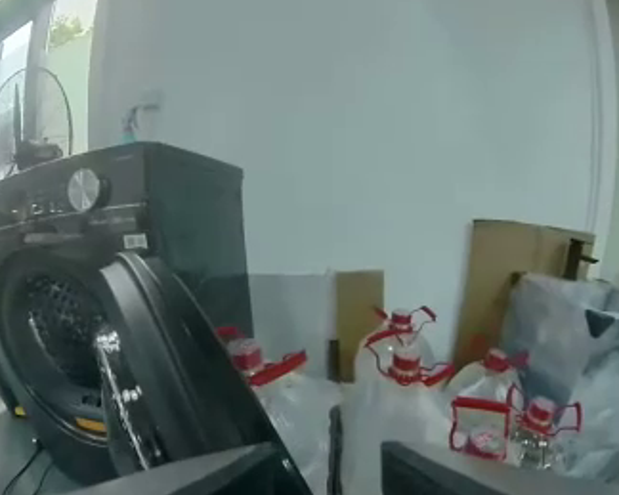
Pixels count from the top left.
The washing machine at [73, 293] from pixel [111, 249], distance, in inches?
5.5 in
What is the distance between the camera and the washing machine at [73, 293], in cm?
45.1 cm
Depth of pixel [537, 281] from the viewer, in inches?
36.8 in
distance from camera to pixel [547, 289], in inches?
33.2 in
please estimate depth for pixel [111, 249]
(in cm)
42.6 cm
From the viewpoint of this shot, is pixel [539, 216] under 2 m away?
yep
